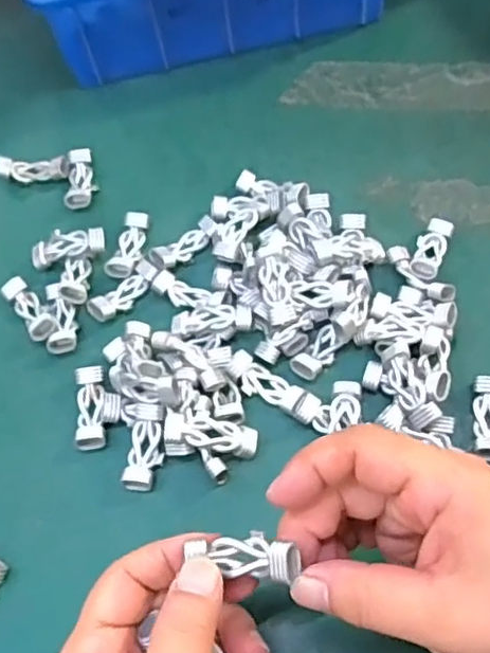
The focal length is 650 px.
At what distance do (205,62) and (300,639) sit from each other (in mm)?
381

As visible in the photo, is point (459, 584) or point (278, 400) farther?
point (278, 400)

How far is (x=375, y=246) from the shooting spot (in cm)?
36.6

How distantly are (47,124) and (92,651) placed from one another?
357 mm

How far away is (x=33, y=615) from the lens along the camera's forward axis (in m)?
0.30

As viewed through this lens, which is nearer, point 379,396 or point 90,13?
point 379,396

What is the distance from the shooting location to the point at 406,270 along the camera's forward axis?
1.170 ft

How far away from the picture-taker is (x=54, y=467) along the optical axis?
0.33 meters

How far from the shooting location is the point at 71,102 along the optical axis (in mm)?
472

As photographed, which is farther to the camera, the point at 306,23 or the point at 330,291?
the point at 306,23

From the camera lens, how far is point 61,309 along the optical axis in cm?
37.6

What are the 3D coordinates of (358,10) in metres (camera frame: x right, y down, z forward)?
(0.078, -0.214, 0.461)

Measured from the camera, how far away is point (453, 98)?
0.43 m

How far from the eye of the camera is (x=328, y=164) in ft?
1.35

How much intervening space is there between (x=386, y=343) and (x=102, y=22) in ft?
0.91

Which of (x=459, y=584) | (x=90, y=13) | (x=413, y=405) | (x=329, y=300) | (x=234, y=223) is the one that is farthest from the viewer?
(x=90, y=13)

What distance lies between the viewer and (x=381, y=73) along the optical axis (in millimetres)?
449

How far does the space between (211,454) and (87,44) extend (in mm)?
289

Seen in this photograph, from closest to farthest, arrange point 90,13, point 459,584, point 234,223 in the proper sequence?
1. point 459,584
2. point 234,223
3. point 90,13

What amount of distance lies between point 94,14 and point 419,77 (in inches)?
8.32

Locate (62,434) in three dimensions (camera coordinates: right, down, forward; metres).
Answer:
(-0.093, 0.056, 0.338)

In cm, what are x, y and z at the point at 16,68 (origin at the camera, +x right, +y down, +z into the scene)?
(-16.3, -18.3, 49.5)

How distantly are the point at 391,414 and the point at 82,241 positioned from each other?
0.20 m
